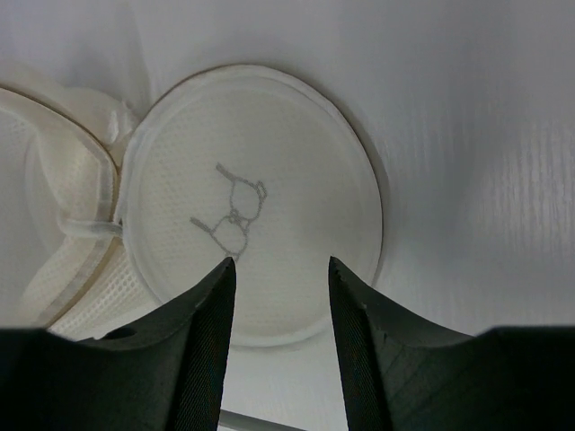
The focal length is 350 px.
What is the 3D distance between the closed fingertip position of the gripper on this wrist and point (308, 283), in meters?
0.051

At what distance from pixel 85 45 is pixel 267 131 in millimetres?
151

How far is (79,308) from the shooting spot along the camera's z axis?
0.239 meters

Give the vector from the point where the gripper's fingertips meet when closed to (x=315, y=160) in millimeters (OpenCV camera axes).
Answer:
(17, -49, 27)

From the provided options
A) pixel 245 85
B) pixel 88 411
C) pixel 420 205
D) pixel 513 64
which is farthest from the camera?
pixel 245 85

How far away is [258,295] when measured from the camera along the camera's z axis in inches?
8.40

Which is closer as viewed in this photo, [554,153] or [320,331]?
[554,153]

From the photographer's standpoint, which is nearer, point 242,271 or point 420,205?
point 420,205

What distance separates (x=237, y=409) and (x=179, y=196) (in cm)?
15.5

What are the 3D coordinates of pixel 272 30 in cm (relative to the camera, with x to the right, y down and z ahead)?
(-0.6, -9.1, 17.0)

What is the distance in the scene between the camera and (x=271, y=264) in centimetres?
20.3

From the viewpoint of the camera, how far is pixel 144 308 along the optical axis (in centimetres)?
24.6

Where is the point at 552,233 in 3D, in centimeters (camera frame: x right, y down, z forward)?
(10.5, 0.7, 13.7)

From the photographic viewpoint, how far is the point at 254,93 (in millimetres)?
182

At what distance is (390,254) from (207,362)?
0.107 m

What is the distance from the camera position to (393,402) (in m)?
0.063

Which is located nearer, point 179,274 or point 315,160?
point 315,160

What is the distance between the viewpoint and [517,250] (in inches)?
5.66

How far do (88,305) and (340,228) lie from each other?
0.605ft

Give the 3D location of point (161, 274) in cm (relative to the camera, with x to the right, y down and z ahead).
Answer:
(-8.3, 3.9, 23.3)

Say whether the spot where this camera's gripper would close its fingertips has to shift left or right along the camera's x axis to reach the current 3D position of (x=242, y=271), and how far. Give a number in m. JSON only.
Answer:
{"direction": "left", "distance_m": 0.025}

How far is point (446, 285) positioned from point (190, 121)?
0.162 metres

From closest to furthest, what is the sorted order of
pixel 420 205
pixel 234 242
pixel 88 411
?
1. pixel 88 411
2. pixel 420 205
3. pixel 234 242

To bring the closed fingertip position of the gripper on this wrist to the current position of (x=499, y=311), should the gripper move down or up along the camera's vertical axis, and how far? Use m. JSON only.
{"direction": "down", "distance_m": 0.021}

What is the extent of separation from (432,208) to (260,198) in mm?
89

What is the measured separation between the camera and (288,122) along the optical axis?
0.178 m

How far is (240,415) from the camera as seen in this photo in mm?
247
